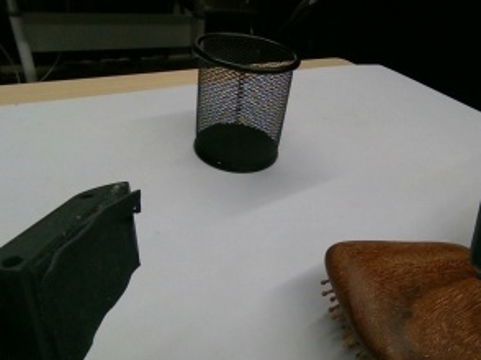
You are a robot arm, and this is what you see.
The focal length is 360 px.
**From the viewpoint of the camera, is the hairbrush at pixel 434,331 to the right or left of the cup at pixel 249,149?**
Right

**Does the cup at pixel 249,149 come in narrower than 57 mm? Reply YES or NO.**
NO

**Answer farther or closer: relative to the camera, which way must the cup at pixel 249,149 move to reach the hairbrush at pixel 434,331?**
Closer

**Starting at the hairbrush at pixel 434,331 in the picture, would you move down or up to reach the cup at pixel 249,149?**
Up

